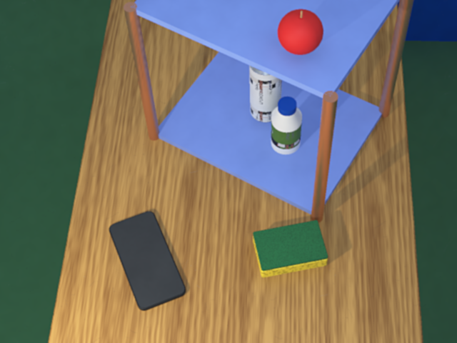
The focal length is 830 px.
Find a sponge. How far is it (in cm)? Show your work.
Position in the image: (290, 249)
Endpoints: (256, 255), (323, 242)
Size in the image = sqrt((323 - 256)^2 + (255 - 242)^2) = 68 px
Real size: about 10.6 cm
Distance = focal length * real size / size in the image = 830 * 10.6 / 68 = 129.4 cm
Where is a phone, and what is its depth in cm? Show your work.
Position in the image: (147, 261)
Endpoints: (124, 269), (170, 251)
Size in the image = sqrt((170 - 124)^2 + (269 - 251)^2) = 49 px
Real size: about 7.6 cm
Distance = focal length * real size / size in the image = 830 * 7.6 / 49 = 128.7 cm
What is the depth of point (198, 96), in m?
1.46
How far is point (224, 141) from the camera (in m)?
1.40
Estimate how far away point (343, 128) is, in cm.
140.9
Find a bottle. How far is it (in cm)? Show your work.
Position in the image: (286, 126)
Endpoints: (271, 125), (300, 125)
Size in the image = 300 - 271 = 29 px
Real size: about 4.7 cm
Distance = focal length * real size / size in the image = 830 * 4.7 / 29 = 134.5 cm
